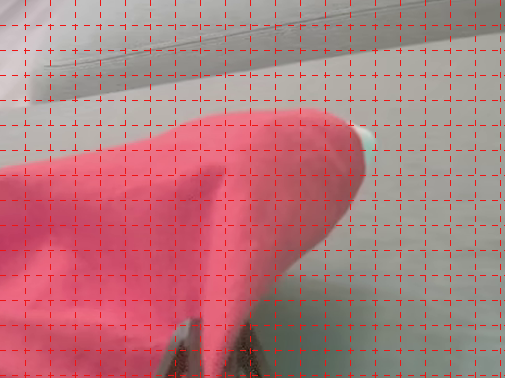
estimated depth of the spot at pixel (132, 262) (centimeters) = 11.9
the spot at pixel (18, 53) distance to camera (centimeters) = 173.2
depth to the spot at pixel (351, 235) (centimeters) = 17.8
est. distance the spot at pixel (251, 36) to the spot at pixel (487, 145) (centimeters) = 32.1
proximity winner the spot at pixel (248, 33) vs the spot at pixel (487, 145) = spot at pixel (487, 145)
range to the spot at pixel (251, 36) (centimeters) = 49.5
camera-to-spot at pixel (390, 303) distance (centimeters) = 15.3
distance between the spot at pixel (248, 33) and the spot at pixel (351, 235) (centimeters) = 35.0
